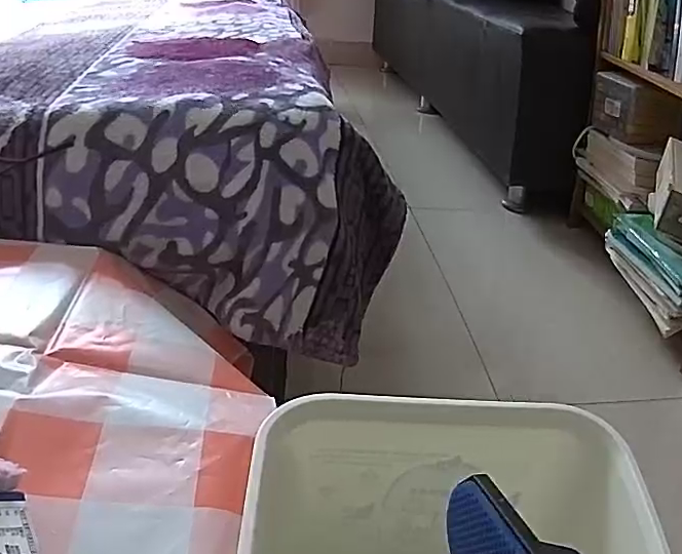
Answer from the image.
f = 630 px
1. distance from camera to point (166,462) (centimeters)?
~30.9 centimeters
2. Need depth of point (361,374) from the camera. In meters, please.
~0.802 meters
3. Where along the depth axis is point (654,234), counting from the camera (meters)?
~0.900 meters
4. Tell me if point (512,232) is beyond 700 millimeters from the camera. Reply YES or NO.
YES
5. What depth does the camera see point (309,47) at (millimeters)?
~896 millimeters
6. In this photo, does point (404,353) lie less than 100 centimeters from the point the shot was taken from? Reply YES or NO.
YES
